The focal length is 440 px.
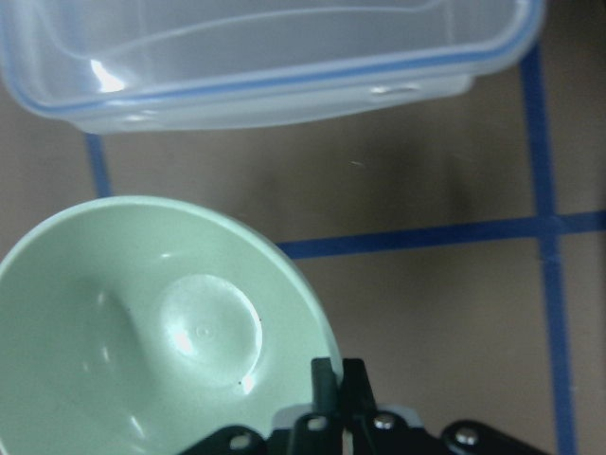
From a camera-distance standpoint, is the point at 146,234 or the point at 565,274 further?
the point at 565,274

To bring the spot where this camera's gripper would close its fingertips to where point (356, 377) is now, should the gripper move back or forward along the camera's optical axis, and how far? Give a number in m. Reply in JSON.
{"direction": "back", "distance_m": 0.019}

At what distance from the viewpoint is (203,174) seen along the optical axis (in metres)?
0.247

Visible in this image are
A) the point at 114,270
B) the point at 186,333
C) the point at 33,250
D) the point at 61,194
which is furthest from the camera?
the point at 61,194

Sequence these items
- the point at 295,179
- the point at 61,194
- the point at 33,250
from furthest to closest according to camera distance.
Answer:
the point at 61,194 > the point at 295,179 > the point at 33,250

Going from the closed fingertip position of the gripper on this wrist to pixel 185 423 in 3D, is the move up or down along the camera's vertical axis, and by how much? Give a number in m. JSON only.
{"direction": "down", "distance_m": 0.030}

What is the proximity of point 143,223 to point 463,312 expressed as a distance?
0.537 ft

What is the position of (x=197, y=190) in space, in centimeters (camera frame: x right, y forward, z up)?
(-6.1, 24.9, 2.1)

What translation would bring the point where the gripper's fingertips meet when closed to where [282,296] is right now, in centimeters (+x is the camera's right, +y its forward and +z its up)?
(-2.1, 2.0, 2.9)

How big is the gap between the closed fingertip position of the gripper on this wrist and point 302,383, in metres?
0.029

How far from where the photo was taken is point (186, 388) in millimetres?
203

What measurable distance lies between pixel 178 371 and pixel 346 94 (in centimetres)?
14.2

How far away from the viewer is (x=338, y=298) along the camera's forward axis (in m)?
0.241

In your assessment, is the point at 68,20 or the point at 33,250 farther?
the point at 68,20

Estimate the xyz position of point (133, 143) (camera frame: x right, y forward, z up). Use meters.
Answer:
(-0.098, 0.252, 0.048)

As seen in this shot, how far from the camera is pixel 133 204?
0.142 meters

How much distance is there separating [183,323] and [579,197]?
0.199m

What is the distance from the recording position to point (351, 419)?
12.3cm

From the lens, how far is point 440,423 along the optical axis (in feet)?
0.778

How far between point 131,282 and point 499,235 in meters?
0.176

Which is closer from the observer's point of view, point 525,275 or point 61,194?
point 525,275

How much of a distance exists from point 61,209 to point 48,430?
14.4 cm

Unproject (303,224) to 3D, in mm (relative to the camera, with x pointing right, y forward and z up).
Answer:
(-1, 240, 2)

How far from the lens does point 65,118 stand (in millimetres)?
176

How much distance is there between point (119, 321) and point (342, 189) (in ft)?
0.410

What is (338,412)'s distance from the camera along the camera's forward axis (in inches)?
4.84

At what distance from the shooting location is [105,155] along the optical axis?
0.256 metres
